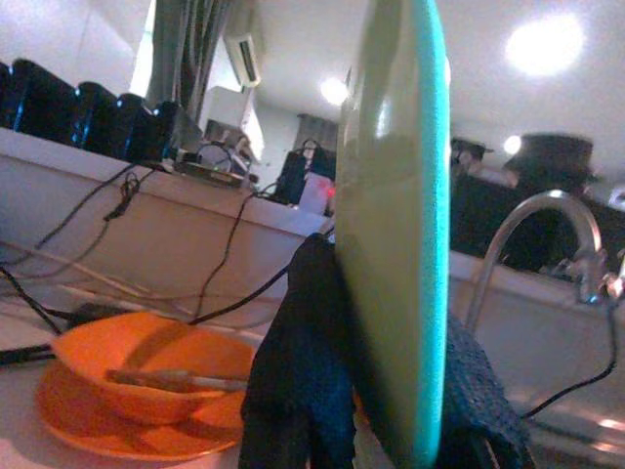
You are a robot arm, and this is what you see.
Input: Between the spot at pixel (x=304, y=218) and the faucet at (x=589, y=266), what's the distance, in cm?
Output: They're about 34.7 centimeters apart.
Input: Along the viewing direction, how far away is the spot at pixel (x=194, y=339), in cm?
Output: Maybe 48.2 centimeters.
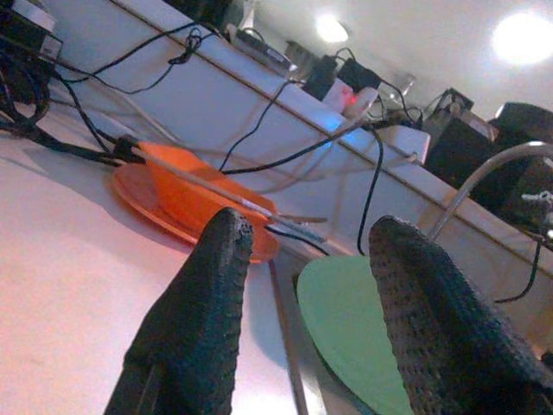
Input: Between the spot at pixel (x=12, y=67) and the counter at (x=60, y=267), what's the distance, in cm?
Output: They're about 37.8 centimeters apart.
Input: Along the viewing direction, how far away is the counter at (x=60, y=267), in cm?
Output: Maybe 22.4 centimeters.
